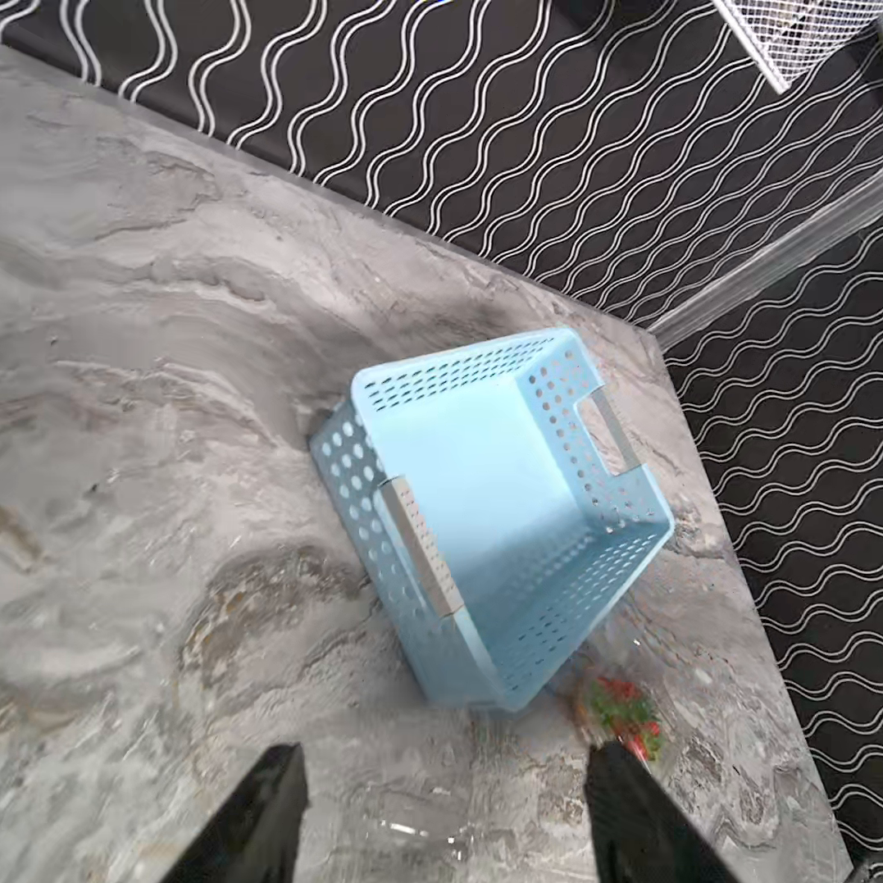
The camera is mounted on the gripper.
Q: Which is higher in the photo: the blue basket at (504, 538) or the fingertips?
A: The blue basket at (504, 538)
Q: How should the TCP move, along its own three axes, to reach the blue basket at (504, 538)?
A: Right by 4.6 cm, then down by 18.3 cm, then forward by 34.6 cm
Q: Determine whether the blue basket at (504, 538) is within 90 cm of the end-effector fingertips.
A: Yes
